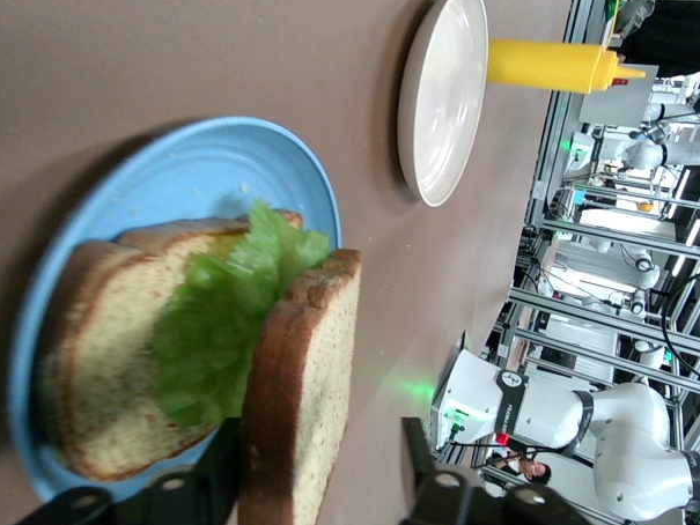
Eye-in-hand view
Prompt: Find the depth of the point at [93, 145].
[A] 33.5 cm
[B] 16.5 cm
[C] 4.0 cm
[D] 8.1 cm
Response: B

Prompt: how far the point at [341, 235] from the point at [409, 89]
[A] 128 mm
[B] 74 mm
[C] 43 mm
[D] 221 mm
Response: A

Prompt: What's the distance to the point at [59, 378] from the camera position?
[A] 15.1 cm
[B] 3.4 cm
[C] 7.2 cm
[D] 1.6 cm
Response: A

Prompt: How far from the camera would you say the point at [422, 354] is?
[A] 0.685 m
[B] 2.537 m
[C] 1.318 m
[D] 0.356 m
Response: A

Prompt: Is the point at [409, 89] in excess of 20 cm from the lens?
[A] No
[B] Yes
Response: B

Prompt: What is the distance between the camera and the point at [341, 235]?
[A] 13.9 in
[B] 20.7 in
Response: A

